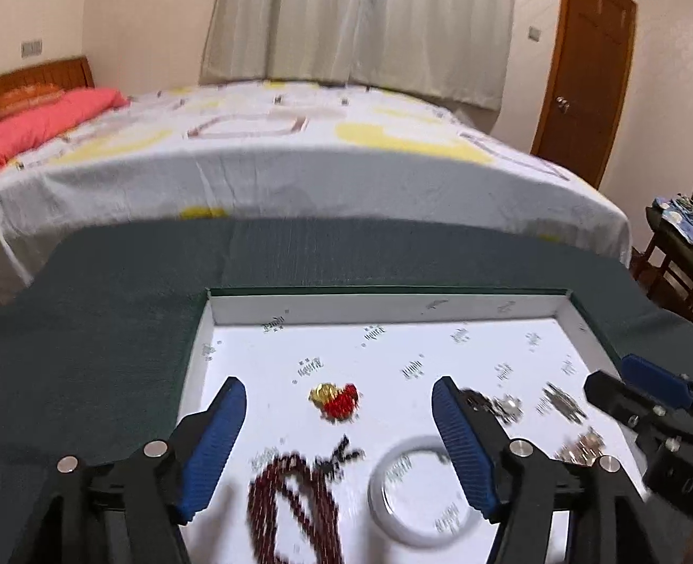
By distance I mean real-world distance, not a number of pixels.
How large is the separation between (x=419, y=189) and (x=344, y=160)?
11.3 cm

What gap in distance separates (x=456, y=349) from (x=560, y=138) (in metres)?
2.30

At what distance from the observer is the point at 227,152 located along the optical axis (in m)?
0.41

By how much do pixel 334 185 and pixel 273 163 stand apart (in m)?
0.09

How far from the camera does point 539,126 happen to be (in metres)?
1.73

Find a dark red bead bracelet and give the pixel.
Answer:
(295,522)

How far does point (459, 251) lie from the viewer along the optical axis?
39.7cm

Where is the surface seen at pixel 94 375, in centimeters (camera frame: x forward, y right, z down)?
(18.0, -18.4, 6.5)

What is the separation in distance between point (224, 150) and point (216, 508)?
0.43 metres

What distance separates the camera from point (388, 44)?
1.36 meters

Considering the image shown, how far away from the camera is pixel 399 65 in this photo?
1434 millimetres

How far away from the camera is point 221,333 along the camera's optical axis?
0.23 metres

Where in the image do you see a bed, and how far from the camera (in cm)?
(287,158), 42.2 cm

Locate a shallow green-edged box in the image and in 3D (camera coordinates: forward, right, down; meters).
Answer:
(393, 305), at (0.248, 0.036, 0.018)

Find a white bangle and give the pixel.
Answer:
(420, 500)

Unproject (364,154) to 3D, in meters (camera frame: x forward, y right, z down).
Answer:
(0.429, 0.025, -0.175)

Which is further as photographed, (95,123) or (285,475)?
(95,123)

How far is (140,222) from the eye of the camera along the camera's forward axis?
1.285 feet

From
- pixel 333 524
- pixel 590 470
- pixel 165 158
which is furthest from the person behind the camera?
pixel 165 158

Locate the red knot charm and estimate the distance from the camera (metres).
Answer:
[340, 401], 0.185 metres

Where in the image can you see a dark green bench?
(47, 340)

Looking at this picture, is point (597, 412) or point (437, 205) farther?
point (437, 205)

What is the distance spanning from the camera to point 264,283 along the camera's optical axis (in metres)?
0.31
